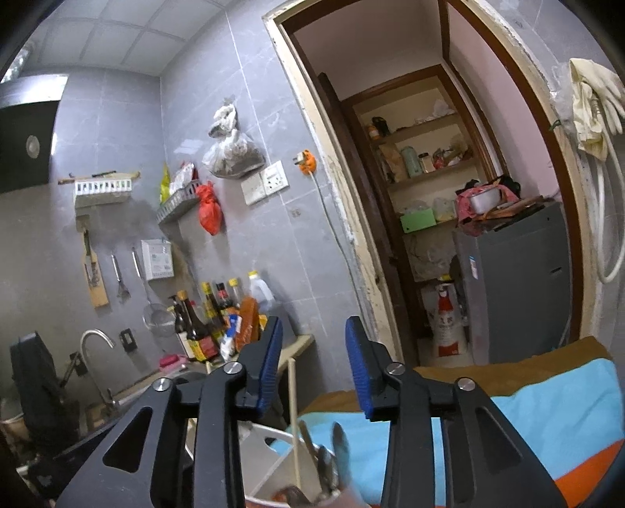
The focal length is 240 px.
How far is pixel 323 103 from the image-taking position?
648 millimetres

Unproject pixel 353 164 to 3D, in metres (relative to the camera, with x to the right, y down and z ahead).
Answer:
(0.137, -0.305, 0.711)

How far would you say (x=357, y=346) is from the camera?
95 mm

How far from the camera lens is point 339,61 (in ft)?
4.904

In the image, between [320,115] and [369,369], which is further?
[320,115]

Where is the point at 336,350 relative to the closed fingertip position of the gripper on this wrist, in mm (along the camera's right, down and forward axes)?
(81, 249, 600)

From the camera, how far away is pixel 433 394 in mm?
64

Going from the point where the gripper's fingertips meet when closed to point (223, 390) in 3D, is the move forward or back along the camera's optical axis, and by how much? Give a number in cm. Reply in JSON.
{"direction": "back", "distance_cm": 6.1}

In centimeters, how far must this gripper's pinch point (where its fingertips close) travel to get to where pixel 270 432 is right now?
14.6

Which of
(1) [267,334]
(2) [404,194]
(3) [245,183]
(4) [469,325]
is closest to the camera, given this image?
(1) [267,334]

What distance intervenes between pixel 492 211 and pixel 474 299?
0.437 metres

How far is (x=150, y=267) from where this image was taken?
30.66 inches

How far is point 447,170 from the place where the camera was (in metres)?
1.534

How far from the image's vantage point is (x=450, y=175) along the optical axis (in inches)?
61.21

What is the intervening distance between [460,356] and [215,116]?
1.869 meters

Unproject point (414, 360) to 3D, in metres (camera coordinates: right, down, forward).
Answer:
(0.615, 0.589, 1.236)

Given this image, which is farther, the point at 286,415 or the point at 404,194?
the point at 404,194

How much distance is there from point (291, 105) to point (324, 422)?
31.58 inches

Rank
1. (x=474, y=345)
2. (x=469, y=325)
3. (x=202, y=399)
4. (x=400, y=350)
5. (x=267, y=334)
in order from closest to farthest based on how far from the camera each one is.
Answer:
(x=202, y=399) < (x=267, y=334) < (x=400, y=350) < (x=474, y=345) < (x=469, y=325)

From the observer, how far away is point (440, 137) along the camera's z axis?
1.529 metres

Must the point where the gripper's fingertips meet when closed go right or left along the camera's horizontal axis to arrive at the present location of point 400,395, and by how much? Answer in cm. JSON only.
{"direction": "right", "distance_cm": 2.8}

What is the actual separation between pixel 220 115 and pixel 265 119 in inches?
6.49

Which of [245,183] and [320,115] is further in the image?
[245,183]

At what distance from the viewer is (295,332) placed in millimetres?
787

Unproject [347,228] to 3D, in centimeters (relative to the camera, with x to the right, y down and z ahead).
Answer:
(10.3, -9.0, 64.8)

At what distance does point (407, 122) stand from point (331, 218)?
1.566m

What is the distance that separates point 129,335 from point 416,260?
1.876 m
